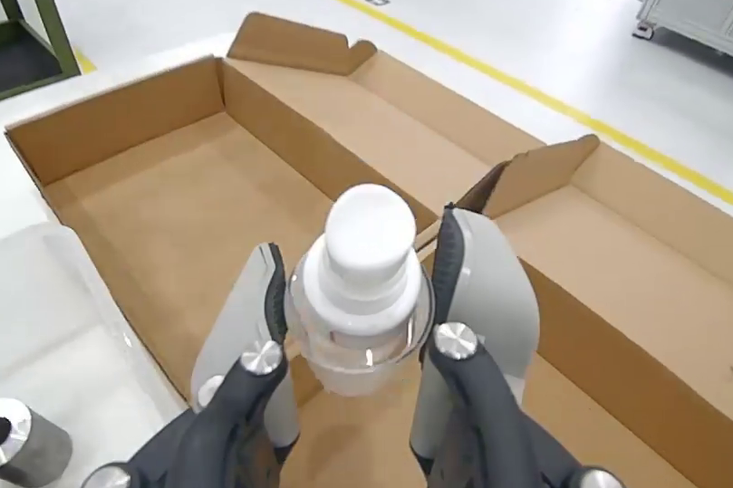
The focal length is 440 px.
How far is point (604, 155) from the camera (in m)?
0.452
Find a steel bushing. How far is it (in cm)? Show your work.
Pixel: (14, 442)
Edge pixels: (3, 479), (29, 407)
Apparent size = √((29 - 3)² + (479 - 407)²) = 77 px
Actual size ≈ 4.0 cm
Depth = focal length · actual size / apparent size = 440 · 4.0 / 77 = 22.9 cm
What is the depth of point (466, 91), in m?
1.712
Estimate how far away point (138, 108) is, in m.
0.426
